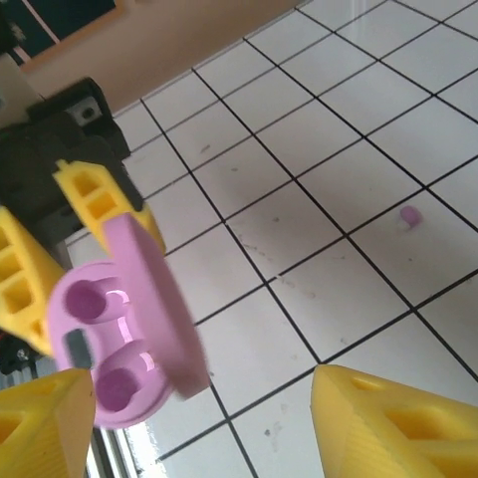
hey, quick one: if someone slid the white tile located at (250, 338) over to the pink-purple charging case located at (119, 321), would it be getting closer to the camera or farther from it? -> closer
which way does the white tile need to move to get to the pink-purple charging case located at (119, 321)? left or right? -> left
